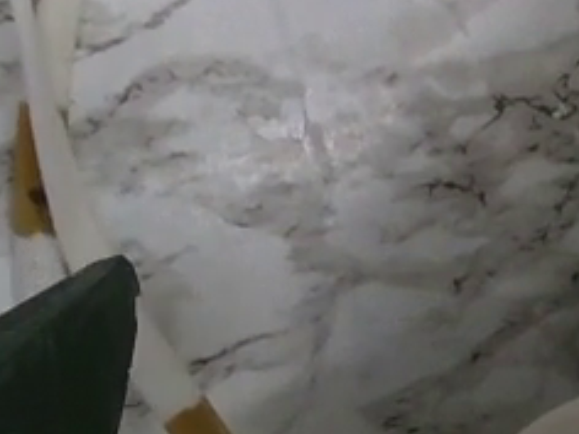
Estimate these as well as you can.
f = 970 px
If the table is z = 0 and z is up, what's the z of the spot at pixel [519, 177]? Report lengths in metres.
0.000
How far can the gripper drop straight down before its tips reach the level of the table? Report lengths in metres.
0.111
